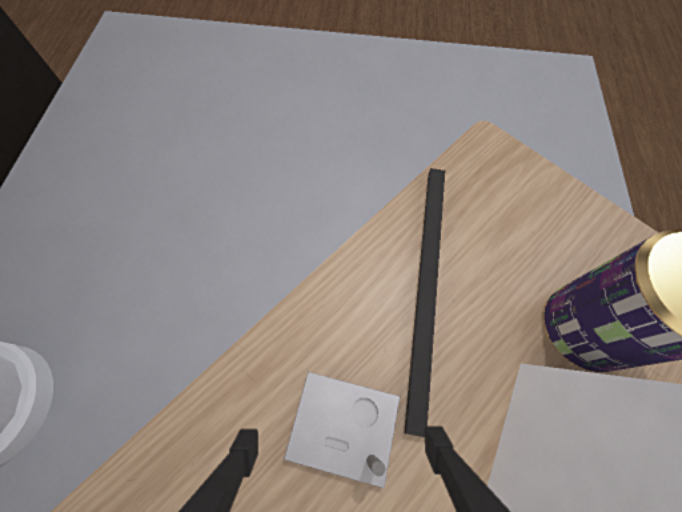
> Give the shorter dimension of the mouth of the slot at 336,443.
0.6 cm.
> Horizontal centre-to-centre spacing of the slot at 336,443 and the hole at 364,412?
2.9 cm.
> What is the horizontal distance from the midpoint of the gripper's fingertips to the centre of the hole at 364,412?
2.3 cm.
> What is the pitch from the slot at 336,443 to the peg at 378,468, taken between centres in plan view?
2.7 cm.
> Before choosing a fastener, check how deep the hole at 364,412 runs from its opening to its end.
0.4 cm.
